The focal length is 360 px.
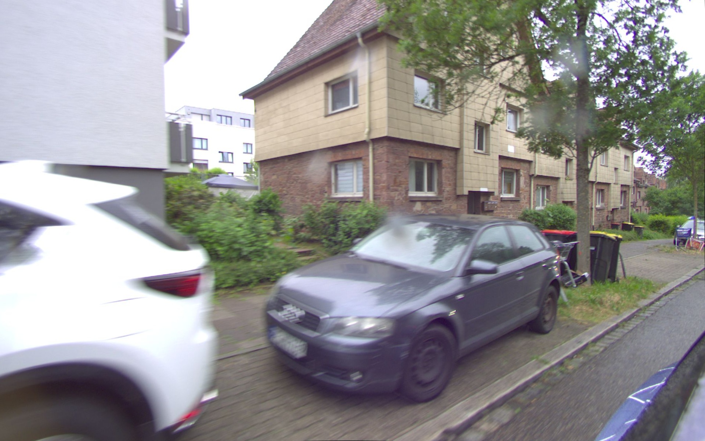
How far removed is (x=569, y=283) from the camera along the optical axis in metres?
7.08

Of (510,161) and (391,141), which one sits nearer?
(391,141)

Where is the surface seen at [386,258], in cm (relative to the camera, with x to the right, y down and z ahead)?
(52, 54, 485)

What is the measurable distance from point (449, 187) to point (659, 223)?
88.8 feet

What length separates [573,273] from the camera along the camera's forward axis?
282 inches

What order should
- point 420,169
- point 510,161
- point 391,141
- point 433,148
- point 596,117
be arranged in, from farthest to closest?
1. point 510,161
2. point 420,169
3. point 433,148
4. point 391,141
5. point 596,117

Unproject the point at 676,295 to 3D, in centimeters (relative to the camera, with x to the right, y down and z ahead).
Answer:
(634, 146, 703)

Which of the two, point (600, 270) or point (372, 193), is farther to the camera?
point (372, 193)

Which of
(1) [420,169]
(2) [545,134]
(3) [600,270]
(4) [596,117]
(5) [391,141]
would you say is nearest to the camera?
(4) [596,117]

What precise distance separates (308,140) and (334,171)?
1558 mm

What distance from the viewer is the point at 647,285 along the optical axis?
7404 mm

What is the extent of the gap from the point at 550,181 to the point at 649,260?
6.93 metres

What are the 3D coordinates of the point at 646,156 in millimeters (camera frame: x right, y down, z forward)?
(15279, -2920, 18639)

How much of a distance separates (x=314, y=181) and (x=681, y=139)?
52.9 feet

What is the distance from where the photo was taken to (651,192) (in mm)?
45846

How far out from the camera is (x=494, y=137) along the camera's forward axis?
553 inches

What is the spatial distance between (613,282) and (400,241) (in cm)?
490

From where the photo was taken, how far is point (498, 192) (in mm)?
14342

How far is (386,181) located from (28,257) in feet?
31.4

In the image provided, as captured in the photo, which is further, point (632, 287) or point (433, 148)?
point (433, 148)

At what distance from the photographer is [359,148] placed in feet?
37.6

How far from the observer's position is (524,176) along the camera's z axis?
16535 mm

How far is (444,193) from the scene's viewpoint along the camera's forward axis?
12547mm
